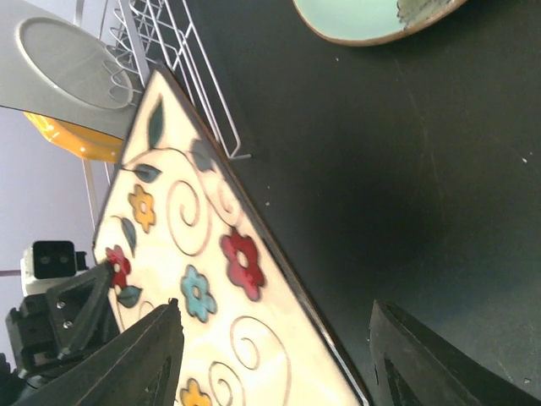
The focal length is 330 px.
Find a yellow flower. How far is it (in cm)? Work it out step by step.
Location: (141, 200)
Opposite edges: (136, 184), (150, 227)
Size in the image = √((150 − 136)² + (227 − 184)²) = 45 px
Actual size ≈ 3.2 cm
Depth = focal length × actual size / size in the image = 330 × 3.2 / 45 = 23.5 cm
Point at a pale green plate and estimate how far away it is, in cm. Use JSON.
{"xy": [357, 23], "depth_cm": 22.9}
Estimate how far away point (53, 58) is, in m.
0.431
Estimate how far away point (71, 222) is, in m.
0.816
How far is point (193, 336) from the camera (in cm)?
20.9
